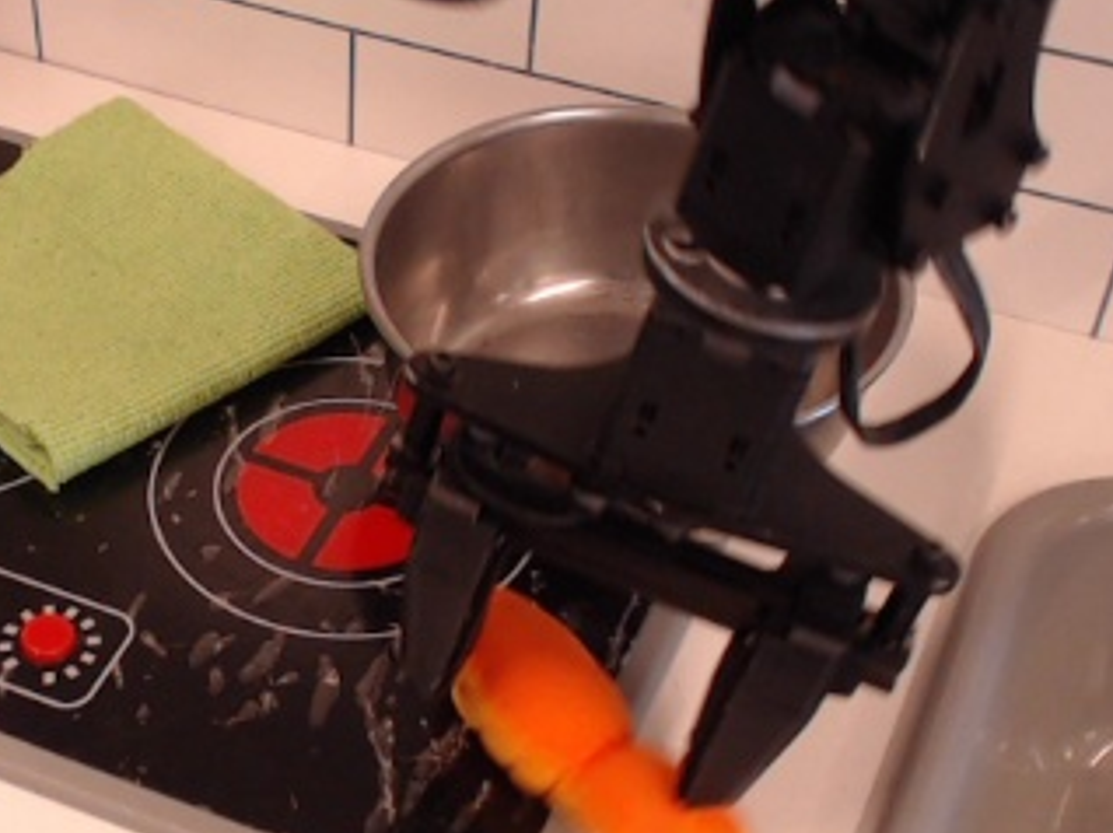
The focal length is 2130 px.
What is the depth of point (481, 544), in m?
0.386
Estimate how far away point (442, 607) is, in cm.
39.8
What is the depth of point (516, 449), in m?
0.401
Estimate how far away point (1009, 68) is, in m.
0.313
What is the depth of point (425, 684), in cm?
41.2
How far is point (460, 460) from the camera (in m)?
0.388
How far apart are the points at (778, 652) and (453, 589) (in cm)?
6.0
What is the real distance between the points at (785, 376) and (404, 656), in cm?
9.9
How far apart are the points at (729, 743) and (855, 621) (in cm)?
3.4
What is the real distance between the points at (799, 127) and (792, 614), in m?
0.097
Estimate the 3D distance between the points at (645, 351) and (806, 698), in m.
0.072
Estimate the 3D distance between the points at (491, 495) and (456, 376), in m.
0.023
